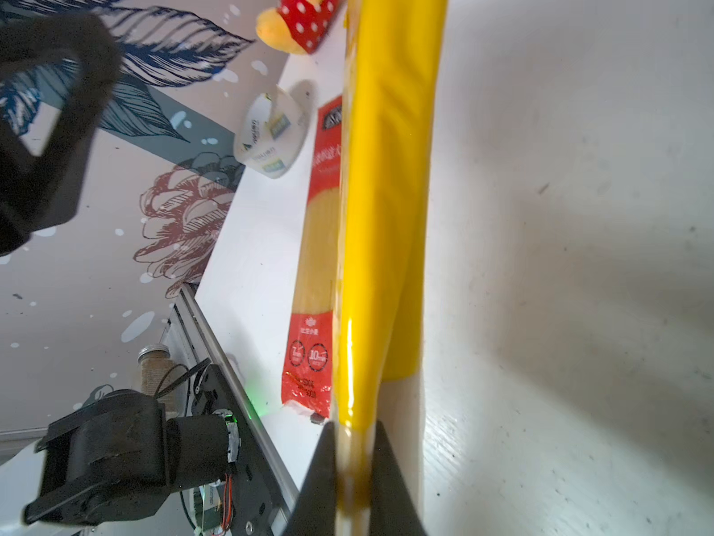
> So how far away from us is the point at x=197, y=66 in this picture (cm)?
45.4 cm
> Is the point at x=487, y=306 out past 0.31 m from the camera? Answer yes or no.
no
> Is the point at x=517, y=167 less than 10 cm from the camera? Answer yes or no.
no
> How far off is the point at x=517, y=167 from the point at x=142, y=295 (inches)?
23.3 in
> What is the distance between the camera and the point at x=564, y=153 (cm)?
18.3 cm
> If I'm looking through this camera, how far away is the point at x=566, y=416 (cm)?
15.7 cm
